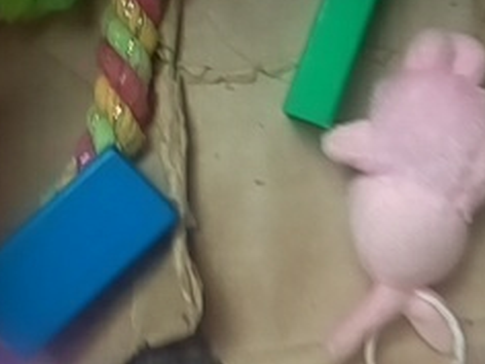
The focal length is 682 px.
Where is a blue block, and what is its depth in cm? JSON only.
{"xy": [68, 249], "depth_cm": 19.8}
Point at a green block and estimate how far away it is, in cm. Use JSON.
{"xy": [341, 21], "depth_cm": 19.7}
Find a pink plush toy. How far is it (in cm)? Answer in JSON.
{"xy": [425, 169], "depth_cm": 18.7}
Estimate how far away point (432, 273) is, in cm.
19.5
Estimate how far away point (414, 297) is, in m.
0.201
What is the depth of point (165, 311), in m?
0.205
